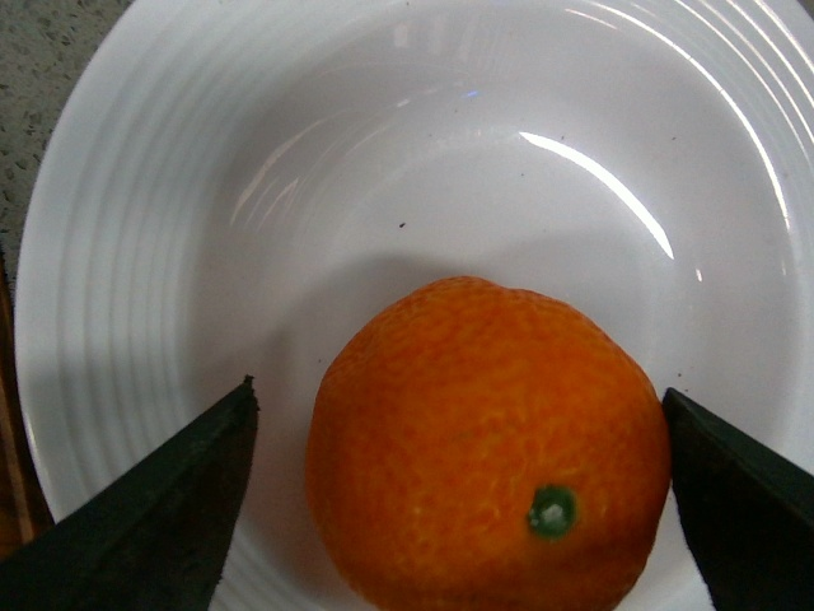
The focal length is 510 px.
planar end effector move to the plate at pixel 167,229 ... Left: 60mm; up: 29mm
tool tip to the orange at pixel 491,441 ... 25mm
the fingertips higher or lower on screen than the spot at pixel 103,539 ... Higher
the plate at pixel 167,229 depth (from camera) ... 106mm
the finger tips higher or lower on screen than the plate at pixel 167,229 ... Lower
